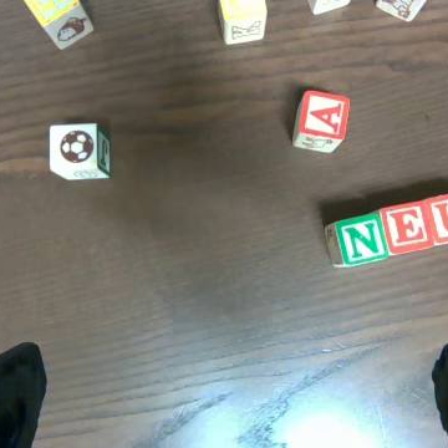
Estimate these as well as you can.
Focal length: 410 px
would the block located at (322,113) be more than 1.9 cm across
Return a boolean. true
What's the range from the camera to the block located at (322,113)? roughly 26.0 cm
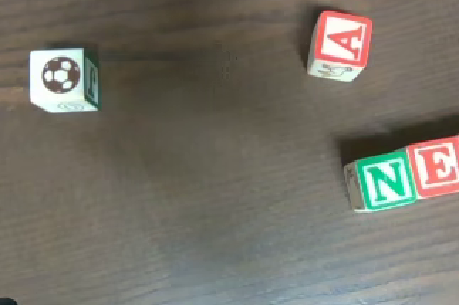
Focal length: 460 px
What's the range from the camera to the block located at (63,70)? roughly 25.4 cm
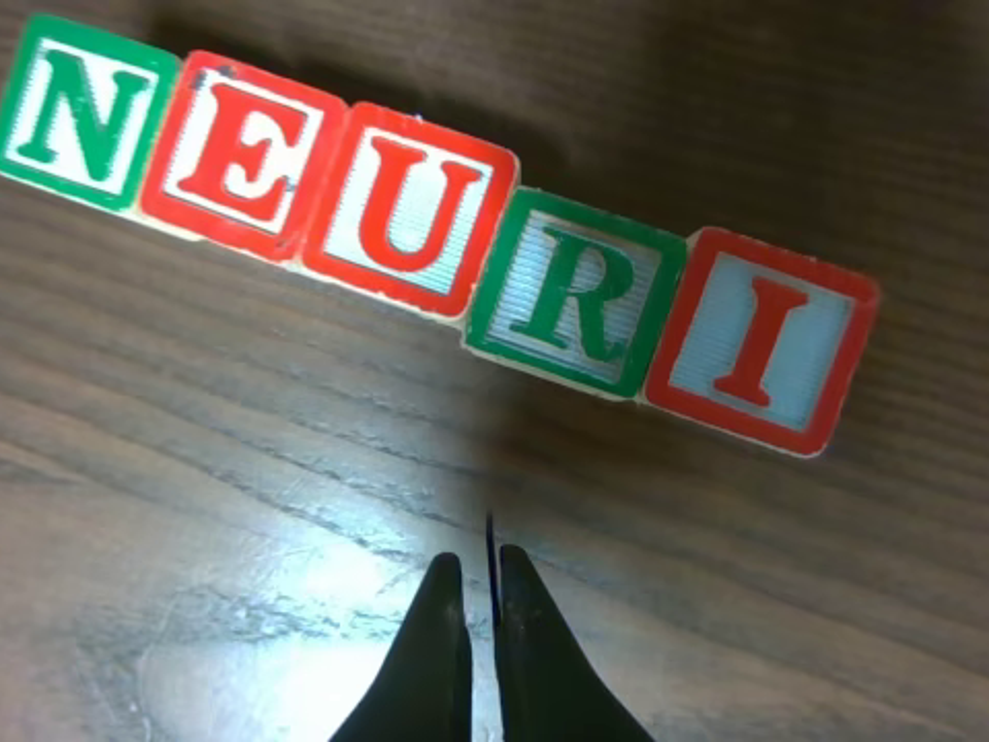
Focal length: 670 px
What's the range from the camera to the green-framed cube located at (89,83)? roughly 11.4 cm
